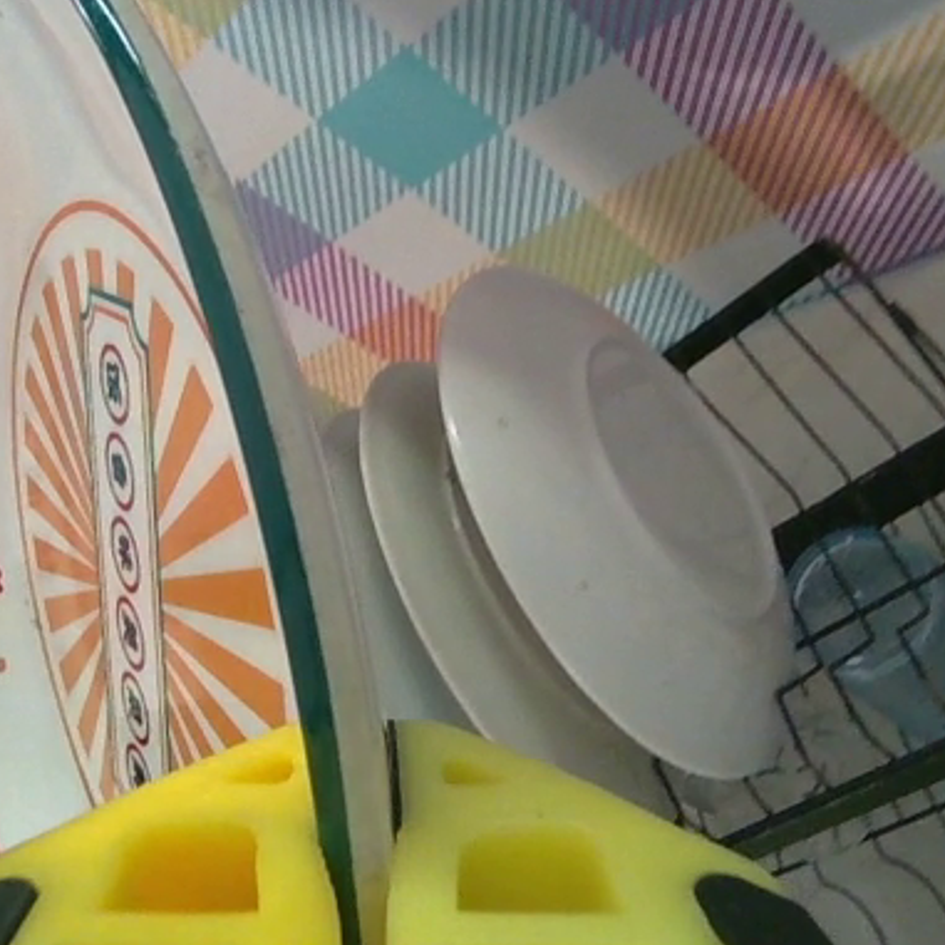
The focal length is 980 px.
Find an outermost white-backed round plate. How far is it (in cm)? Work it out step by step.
Position in the image: (613, 507)
Opposite edges: (495, 268), (747, 772)
Size in pixels = √((747 − 495)² + (772 − 268)²) = 563 px
Physical size ≈ 18.9 cm
Distance from the camera = focal length × physical size ÷ size in pixels = 980 × 18.9 ÷ 563 = 32.9 cm
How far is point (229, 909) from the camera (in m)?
0.071
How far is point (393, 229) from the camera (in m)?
0.729
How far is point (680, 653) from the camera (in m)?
0.296
